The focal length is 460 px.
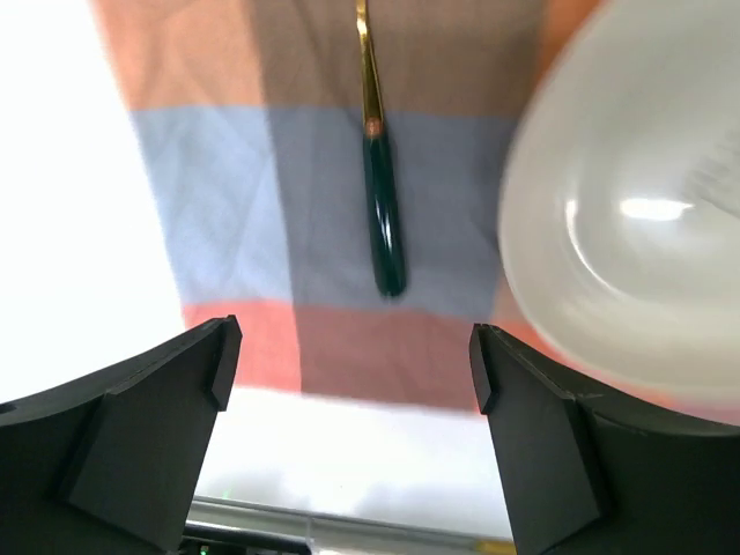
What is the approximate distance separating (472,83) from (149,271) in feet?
0.625

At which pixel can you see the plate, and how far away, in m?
(624, 231), 0.185 m

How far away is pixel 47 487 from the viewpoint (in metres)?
0.067

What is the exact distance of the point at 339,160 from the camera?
0.186m

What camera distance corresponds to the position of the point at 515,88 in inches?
6.24

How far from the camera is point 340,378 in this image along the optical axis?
0.270m

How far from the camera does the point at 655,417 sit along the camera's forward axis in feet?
0.237

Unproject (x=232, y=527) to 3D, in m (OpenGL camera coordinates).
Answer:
(-0.128, -0.229, -0.419)

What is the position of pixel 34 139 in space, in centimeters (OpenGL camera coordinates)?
(-15.5, 6.6, -20.8)

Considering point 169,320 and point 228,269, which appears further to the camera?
point 169,320

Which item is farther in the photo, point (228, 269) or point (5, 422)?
point (228, 269)

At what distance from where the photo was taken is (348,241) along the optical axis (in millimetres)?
210

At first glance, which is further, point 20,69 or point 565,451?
point 20,69

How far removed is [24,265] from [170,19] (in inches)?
7.05

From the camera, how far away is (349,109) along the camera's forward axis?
0.172 metres

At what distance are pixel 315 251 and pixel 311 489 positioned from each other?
235 mm

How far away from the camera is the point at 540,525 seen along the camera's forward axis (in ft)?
0.309

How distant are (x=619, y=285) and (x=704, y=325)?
0.047 m
